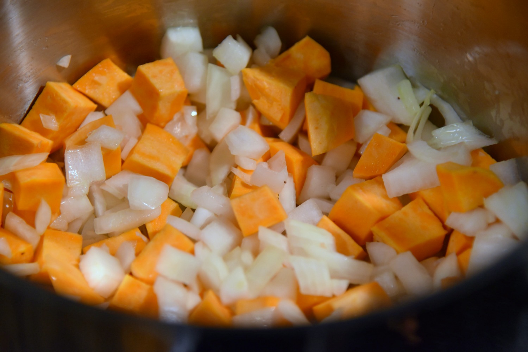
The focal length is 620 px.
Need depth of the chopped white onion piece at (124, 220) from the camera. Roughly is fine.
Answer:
22 centimeters
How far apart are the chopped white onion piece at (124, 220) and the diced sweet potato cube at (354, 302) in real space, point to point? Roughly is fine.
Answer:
9 centimeters
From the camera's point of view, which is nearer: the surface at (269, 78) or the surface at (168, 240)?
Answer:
The surface at (168, 240)
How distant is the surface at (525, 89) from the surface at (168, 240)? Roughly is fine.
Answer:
13 centimeters
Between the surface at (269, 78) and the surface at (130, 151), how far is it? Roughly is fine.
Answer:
6 centimeters
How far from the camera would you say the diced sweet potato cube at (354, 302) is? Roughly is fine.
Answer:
19 centimeters
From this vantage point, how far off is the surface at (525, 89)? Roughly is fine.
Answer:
21 centimeters
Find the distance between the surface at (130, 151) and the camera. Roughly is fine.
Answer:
24 centimeters
